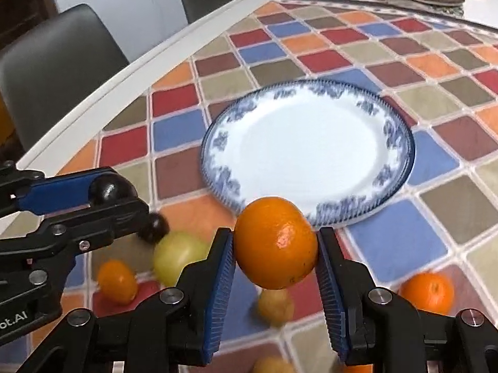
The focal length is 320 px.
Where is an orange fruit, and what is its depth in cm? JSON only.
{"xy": [274, 239], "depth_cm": 10.5}
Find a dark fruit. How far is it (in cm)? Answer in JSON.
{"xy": [157, 228], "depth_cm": 25.1}
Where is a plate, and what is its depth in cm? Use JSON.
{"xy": [322, 144], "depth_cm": 32.9}
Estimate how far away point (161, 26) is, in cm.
116.1
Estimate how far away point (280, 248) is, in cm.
10.4
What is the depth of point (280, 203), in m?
0.12
